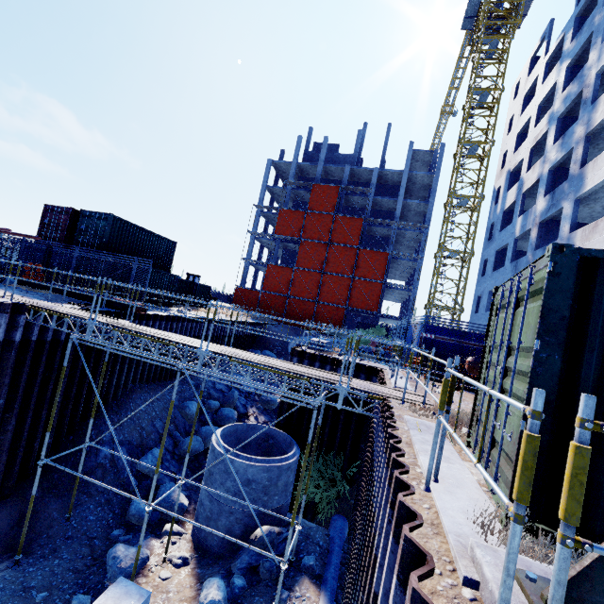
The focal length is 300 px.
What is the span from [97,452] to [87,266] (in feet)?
34.2

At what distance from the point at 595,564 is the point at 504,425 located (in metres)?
1.62

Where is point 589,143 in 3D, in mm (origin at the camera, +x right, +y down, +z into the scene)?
(17351, -9545, 18234)

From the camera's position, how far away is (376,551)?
12.3 ft

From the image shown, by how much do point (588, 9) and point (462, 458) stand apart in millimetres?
35665

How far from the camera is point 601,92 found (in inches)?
797

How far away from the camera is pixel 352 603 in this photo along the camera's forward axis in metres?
5.12

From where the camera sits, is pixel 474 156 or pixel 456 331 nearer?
pixel 456 331

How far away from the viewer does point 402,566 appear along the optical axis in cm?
232

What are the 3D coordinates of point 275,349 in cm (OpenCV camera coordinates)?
(-274, 486, 3078)

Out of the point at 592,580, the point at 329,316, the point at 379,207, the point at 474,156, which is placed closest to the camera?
the point at 592,580

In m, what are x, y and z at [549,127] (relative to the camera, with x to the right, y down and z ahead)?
(19.12, -13.44, 23.31)

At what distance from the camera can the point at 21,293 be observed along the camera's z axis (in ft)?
40.7

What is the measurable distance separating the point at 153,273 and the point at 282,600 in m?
18.6

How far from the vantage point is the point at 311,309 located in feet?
131

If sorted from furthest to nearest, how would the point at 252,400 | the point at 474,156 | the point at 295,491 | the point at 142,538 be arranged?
1. the point at 474,156
2. the point at 252,400
3. the point at 295,491
4. the point at 142,538

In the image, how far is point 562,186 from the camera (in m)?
19.7

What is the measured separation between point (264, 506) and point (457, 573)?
9.74 meters

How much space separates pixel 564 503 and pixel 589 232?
21.1 meters

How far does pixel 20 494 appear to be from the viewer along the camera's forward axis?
429 inches

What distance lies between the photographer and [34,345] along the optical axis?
34.9 feet

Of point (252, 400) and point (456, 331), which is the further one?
point (252, 400)

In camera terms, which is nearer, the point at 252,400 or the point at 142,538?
the point at 142,538
